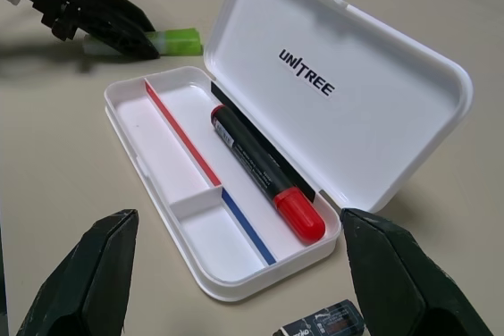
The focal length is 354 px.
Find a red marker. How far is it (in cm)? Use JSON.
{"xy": [267, 166], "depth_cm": 22.1}
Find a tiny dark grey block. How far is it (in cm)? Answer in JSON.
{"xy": [323, 327], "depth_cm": 15.8}
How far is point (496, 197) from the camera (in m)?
0.231
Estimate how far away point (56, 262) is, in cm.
19.0
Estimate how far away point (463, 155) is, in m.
0.258
